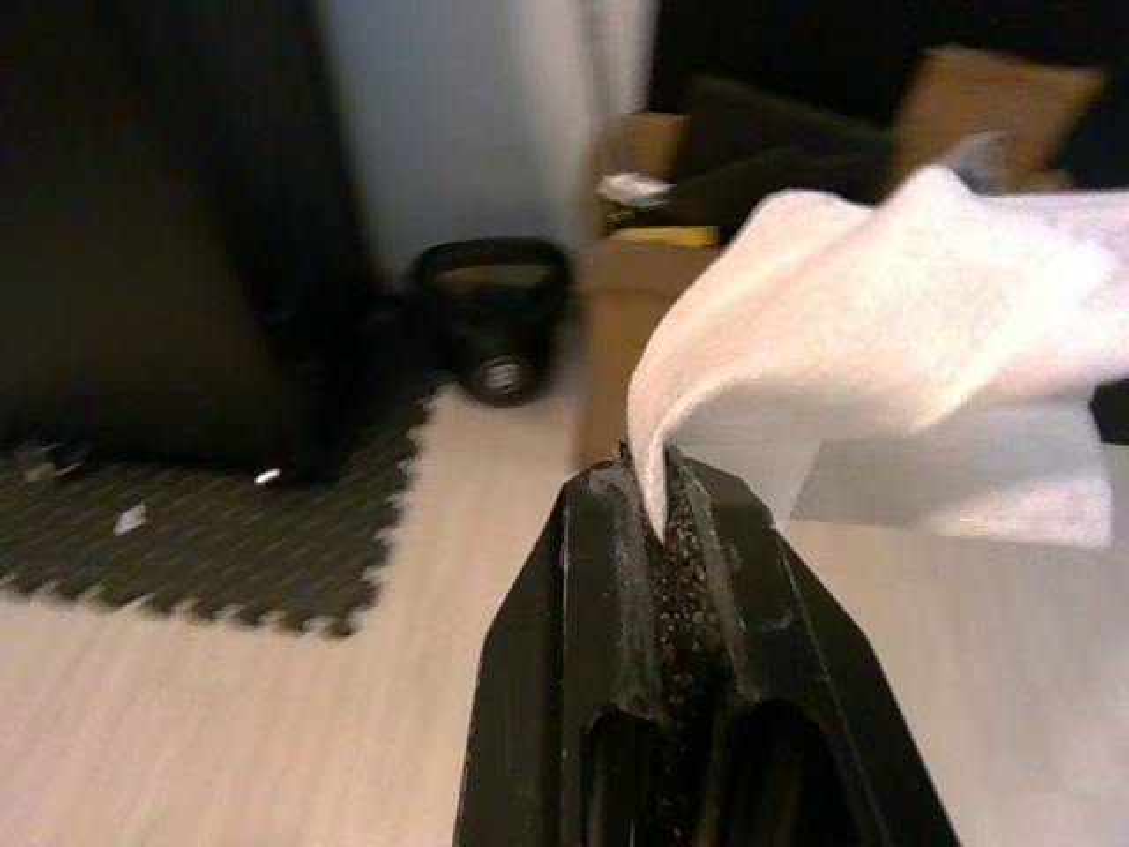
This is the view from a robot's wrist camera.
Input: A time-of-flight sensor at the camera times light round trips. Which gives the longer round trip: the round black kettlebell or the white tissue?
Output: The round black kettlebell
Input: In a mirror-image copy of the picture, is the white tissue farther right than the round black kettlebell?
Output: No
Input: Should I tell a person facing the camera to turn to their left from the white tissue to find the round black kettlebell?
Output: No
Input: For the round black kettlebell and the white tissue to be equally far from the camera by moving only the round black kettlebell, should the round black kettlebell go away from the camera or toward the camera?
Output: Toward the camera
